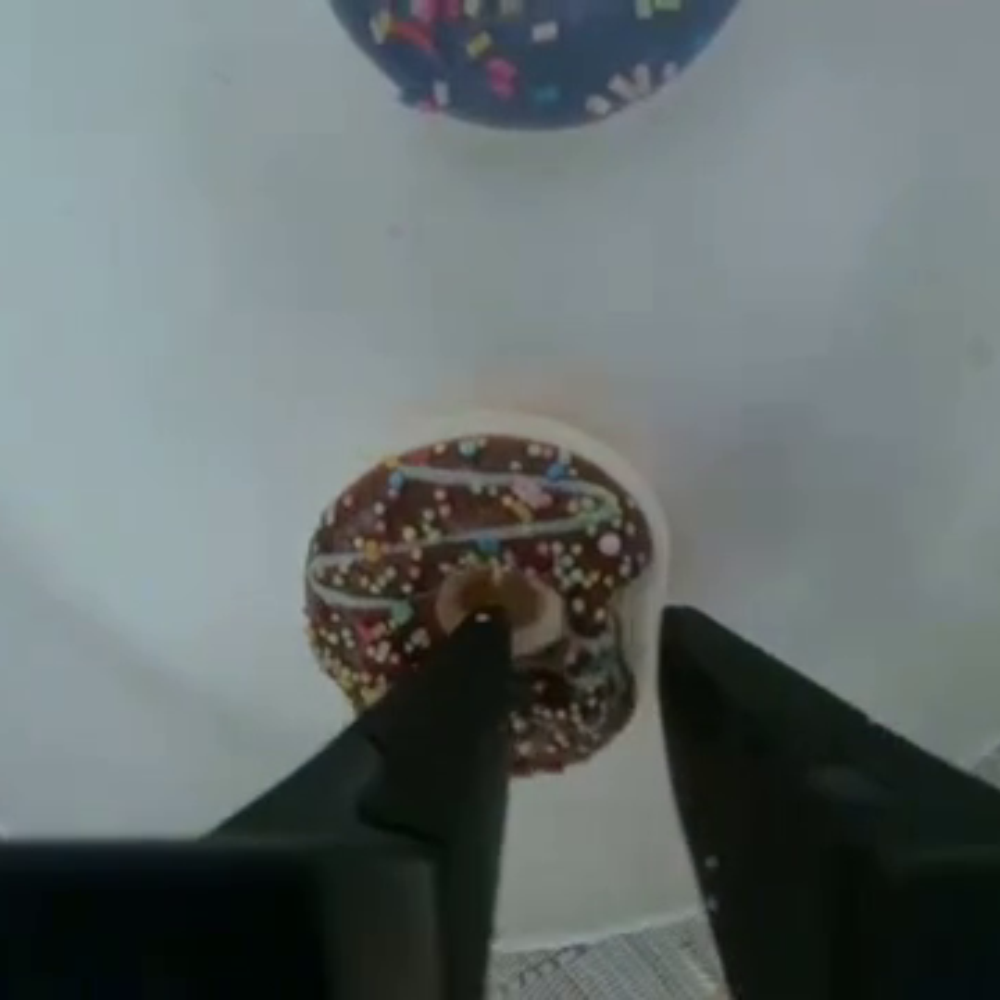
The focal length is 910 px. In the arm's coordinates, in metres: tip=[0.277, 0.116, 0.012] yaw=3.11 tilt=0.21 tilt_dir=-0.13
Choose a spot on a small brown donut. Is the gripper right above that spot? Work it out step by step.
Small brown donut: pixel (476, 601)
Where the gripper would land: (605, 654)
Gap right in the image ≈ -0.014 m
Gap up in the image ≈ 0.009 m
Image right, in the arm's axes = (cos(yaw), sin(yaw)) = (cos(3.11), sin(3.11)) = (-1.000, 0.032)
Image up, in the arm's axes = (-sin(yaw), cos(yaw)) = (-0.032, -1.000)
Move = gap right × image right + gap up × image up = -0.014 × (-1.000, 0.032) + 0.009 × (-0.032, -1.000) = (0.014, -0.009) m
Target = tip + move = (0.277, 0.116) + (0.014, -0.009) = (0.291, 0.107) m
Length of the move = √(0.014² + (-0.009)²) = 0.017 m
Lined up (within 0.02 m)? 0.017 < 0.02, so yes
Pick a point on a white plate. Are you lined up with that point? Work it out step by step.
White plate: pixel (48, 418)
Where the gripper would land: (605, 654)
Gap right in the image ≈ -0.080 m
Gap up in the image ≈ 0.023 m
Image right, in the arm's axes = (cos(yaw), sin(yaw)) = (cos(3.11), sin(3.11)) = (-1.000, 0.032)
Image up, in the arm's axes = (-sin(yaw), cos(yaw)) = (-0.032, -1.000)
Move = gap right × image right + gap up × image up = -0.080 × (-1.000, 0.032) + 0.023 × (-0.032, -1.000) = (0.079, -0.026) m
Target = tip + move = (0.277, 0.116) + (0.079, -0.026) = (0.356, 0.090) m
Length of the move = √(0.079² + (-0.026)²) = 0.083 m
Lined up (within 0.02 m)? 0.083 ≥ 0.02, so no
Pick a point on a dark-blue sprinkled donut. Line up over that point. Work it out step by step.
Dark-blue sprinkled donut: pixel (520, 43)
Where the gripper would land: (605, 654)
Gap right in the image ≈ -0.009 m
Gap up in the image ≈ 0.066 m
Image right, in the arm's axes = (cos(yaw), sin(yaw)) = (cos(3.11), sin(3.11)) = (-1.000, 0.032)
Image up, in the arm's axes = (-sin(yaw), cos(yaw)) = (-0.032, -1.000)
Move = gap right × image right + gap up × image up = -0.009 × (-1.000, 0.032) + 0.066 × (-0.032, -1.000) = (0.007, -0.066) m
Target = tip + move = (0.277, 0.116) + (0.007, -0.066) = (0.284, 0.050) m
Length of the move = √(0.007² + (-0.066)²) = 0.066 m
Lined up before the move (within 0.02 m)? 0.066 ≥ 0.02, so no
